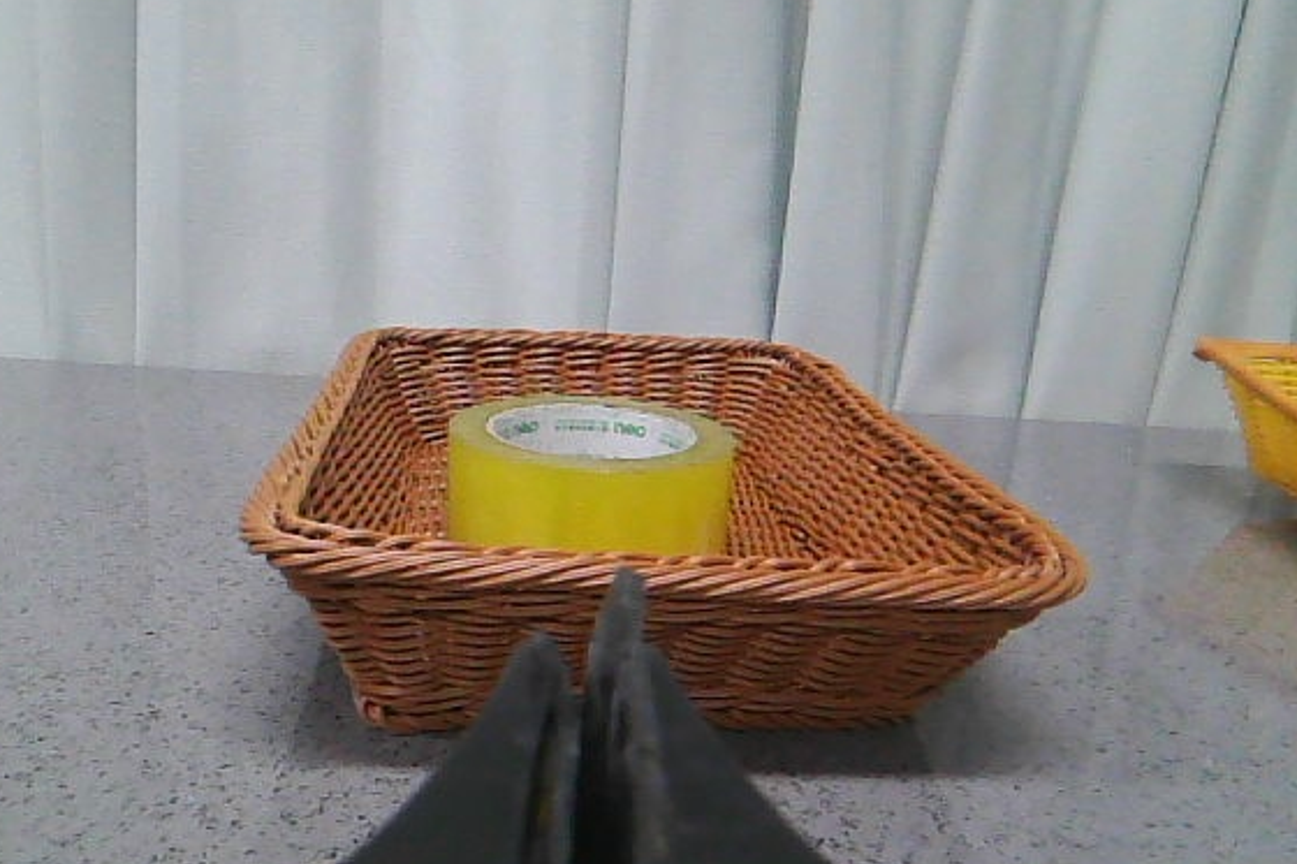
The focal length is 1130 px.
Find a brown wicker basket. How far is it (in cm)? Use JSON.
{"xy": [911, 568], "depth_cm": 30.9}
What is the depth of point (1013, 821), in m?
0.316
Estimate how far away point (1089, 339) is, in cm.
81.2
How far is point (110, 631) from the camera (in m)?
0.388
